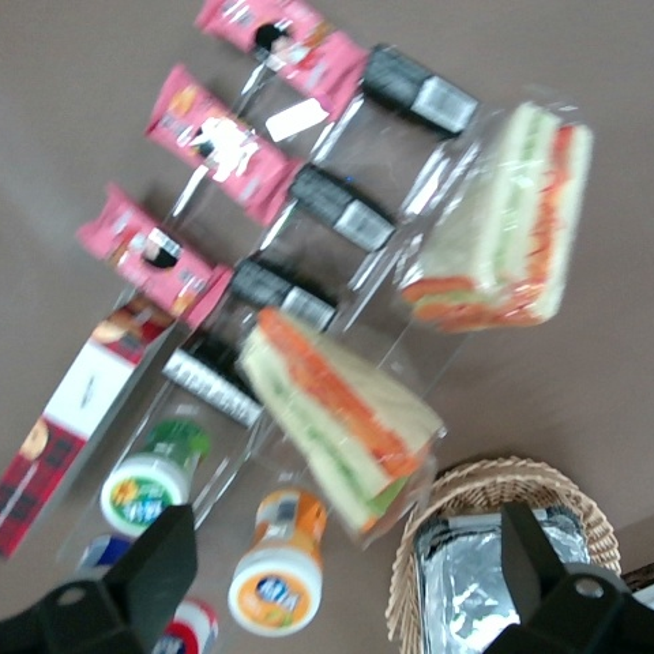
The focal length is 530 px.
Prompt: Give the depth of the sandwich located at x=363, y=432 relative to the camera. Measure in centimeters.
Response: Roughly 28.9 centimetres

